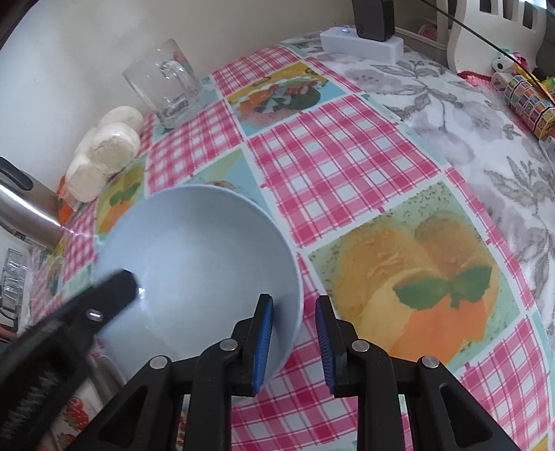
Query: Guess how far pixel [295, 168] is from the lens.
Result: Roughly 0.185 metres.
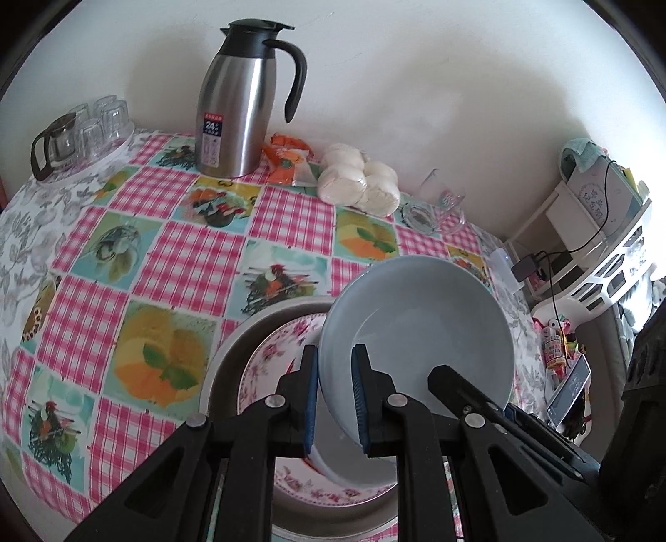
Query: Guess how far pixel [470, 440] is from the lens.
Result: Roughly 0.056 metres.
